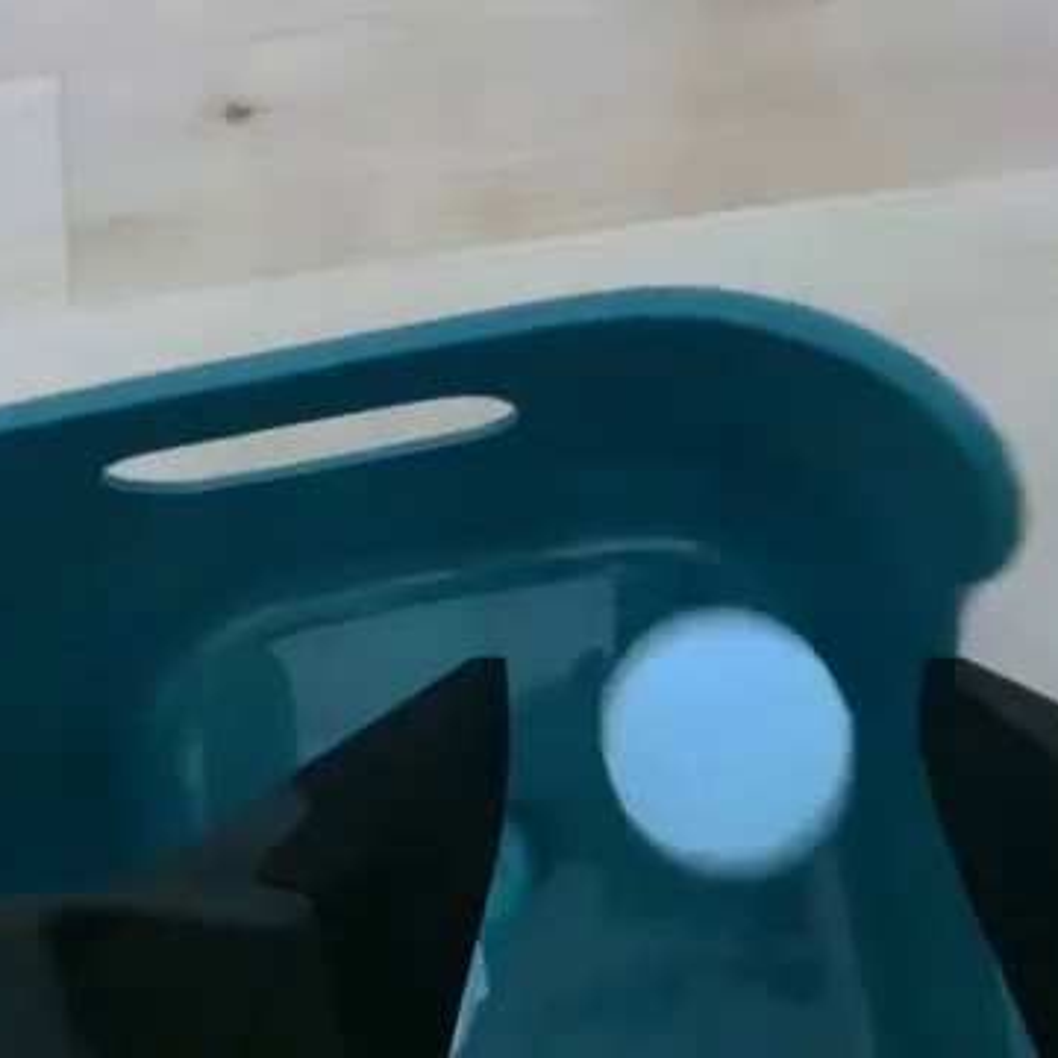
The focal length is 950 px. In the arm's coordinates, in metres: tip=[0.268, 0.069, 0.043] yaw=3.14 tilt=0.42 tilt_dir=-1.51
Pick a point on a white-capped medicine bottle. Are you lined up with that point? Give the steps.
White-capped medicine bottle: at (721, 733)
Where the gripper would land: (720, 703)
Gap right in the picture ≈ 0.000 m
Gap up in the picture ≈ -0.003 m
Picture right, in the arm's axes = (cos(yaw), sin(yaw)) = (cos(3.14), sin(3.14)) = (-1.000, 0.002)
Picture up, in the arm's axes = (-sin(yaw), cos(yaw)) = (-0.002, -1.000)
Move = gap right × picture right + gap up × picture up = 0.000 × (-1.000, 0.002) + (-0.003) × (-0.002, -1.000) = (0.000, 0.003) m
New position = tip + move = (0.268, 0.069) + (0.000, 0.003) = (0.268, 0.072) m
Length of the move = √(0.000² + 0.003²) = 0.003 m
Lined up (within 0.02 m)? 0.003 < 0.02, so yes
